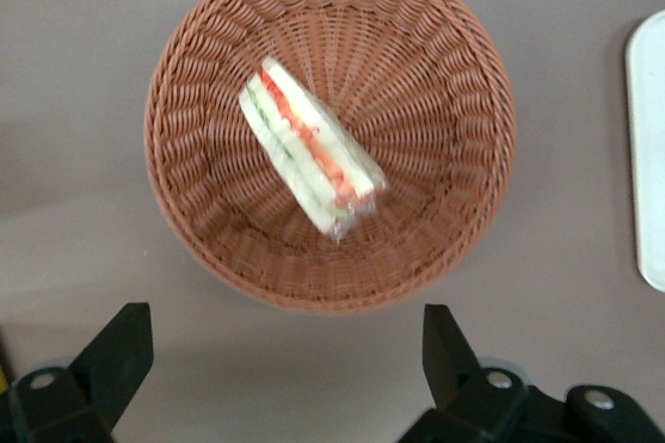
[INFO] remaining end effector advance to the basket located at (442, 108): 0.249 meters.
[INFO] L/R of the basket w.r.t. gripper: Right.
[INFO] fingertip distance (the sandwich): 0.170 meters.
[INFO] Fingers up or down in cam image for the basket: Up.
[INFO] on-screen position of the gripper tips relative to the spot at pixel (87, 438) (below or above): Above.
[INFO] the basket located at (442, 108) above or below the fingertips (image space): Above.
